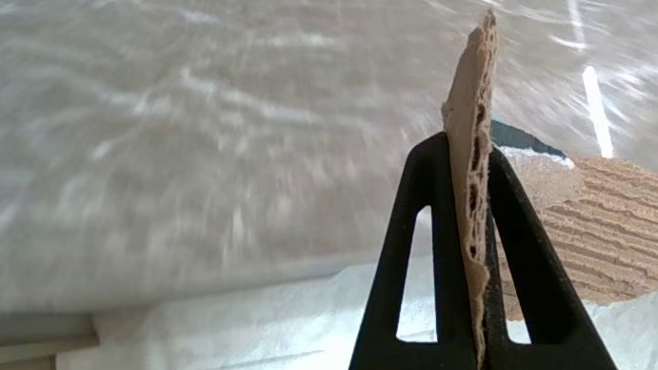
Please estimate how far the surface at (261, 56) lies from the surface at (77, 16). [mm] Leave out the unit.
88
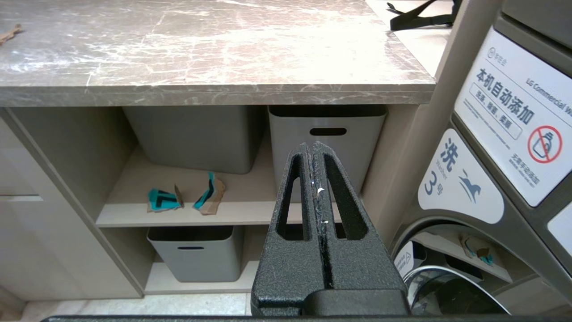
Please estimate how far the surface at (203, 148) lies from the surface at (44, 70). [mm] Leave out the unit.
406
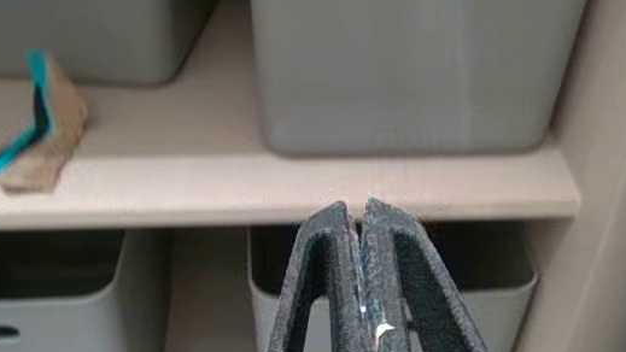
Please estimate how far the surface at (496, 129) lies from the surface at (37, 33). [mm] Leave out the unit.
399
